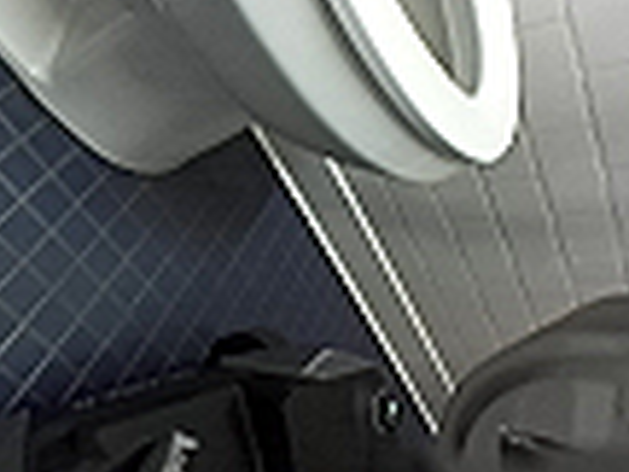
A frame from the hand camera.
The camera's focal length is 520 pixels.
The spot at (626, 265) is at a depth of 89 cm.
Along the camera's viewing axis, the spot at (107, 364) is 66 cm out.
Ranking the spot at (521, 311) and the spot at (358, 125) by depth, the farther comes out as the spot at (521, 311).
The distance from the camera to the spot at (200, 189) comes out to 83 cm.
